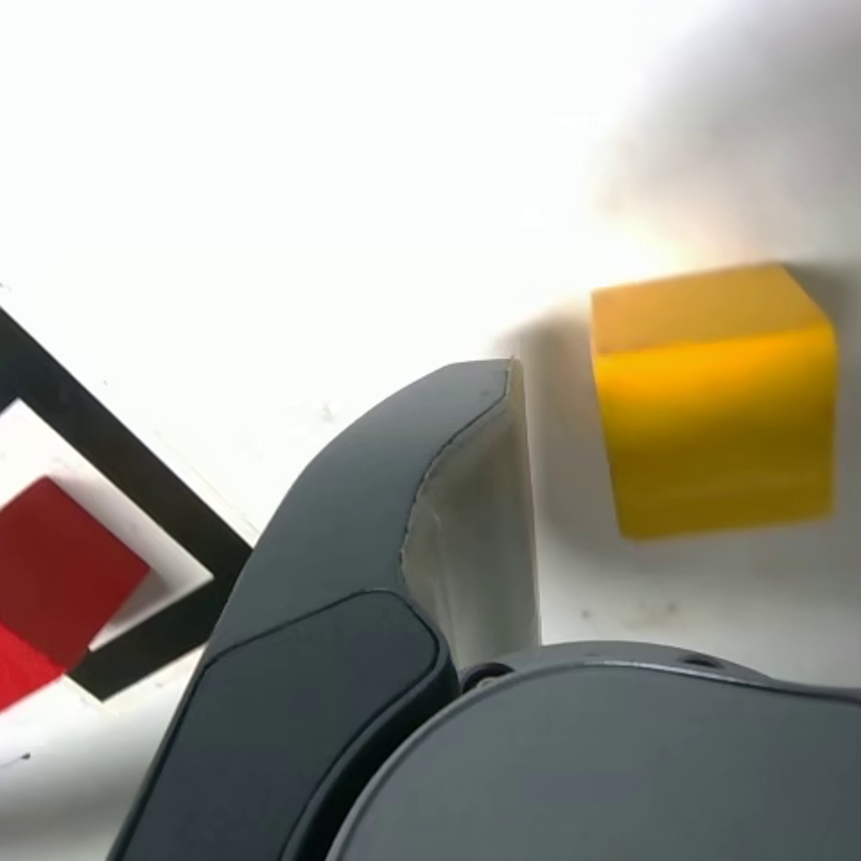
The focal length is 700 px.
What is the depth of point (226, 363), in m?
0.172
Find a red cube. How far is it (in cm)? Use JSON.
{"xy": [27, 601], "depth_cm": 17.3}
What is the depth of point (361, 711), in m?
0.063
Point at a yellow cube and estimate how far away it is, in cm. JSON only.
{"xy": [718, 404], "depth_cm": 12.3}
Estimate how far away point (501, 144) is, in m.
0.142
